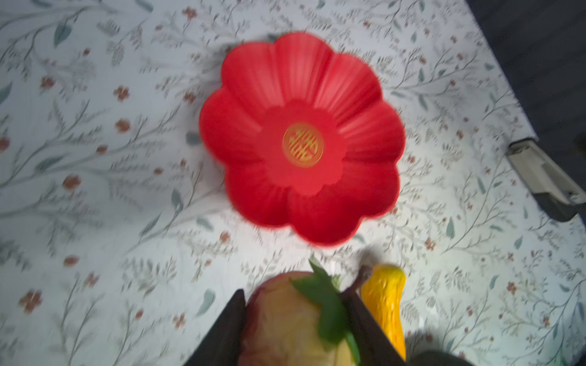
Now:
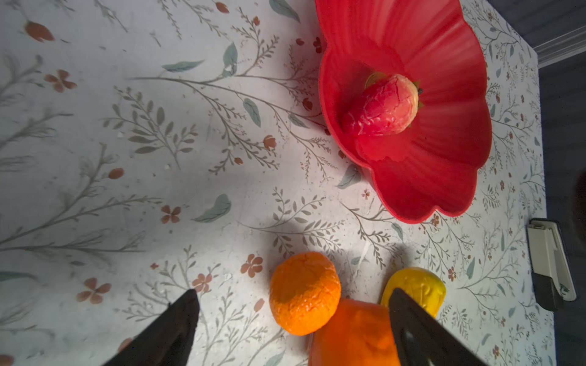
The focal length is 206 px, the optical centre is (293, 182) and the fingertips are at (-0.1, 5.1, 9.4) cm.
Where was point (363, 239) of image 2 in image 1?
[327, 262]
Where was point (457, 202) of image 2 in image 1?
[387, 200]
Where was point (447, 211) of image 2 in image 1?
[378, 212]
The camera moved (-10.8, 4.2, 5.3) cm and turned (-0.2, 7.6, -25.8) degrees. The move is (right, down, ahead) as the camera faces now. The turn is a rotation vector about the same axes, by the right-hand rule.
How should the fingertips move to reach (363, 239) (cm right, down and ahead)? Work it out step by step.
In image 1: (327, 262)
Lens distortion: small
With the camera's turn undone = (327, 262) rotated by (0.2, -7.6, 25.8) degrees = (262, 262)
Shift in x = 262 - 363 = -101 px
Pixels from centre = 262 - 293 = -31 px
Depth = (focal length × move right - pixels from centre × move ahead) / shift = (206 × (-10.8) - (-31) × 5.3) / (-101) = (-2224.8 - (-164.3)) / (-101) = -2060.5 / (-101) = 20.4 cm
Right of the camera ≈ 7.0 cm
Down from the camera ≈ 5.2 cm
Offset = (right, down, depth) - fingertips = (7.0, 5.2, 20.4) - (-0.1, 5.1, 9.4) = (7.1, 0.1, 11.0) cm
Between the fingers? no
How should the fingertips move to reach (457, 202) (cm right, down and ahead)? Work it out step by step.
In image 1: (387, 200)
Lens distortion: small
With the camera's turn undone = (387, 200) rotated by (0.2, -7.6, 25.8) degrees = (341, 230)
Shift in x = 341 - 457 = -116 px
Pixels from centre = 341 - 293 = 48 px
Depth = (focal length × move right - pixels from centre × move ahead) / shift = (206 × (-10.8) - 48 × 5.3) / (-116) = (-2224.8 - 254.4) / (-116) = -2479.2 / (-116) = 21.4 cm
Right of the camera ≈ 17.1 cm
Down from the camera ≈ 1.9 cm
Offset = (right, down, depth) - fingertips = (17.1, 1.9, 21.4) - (-0.1, 5.1, 9.4) = (17.2, -3.2, 12.0) cm
Between the fingers? no
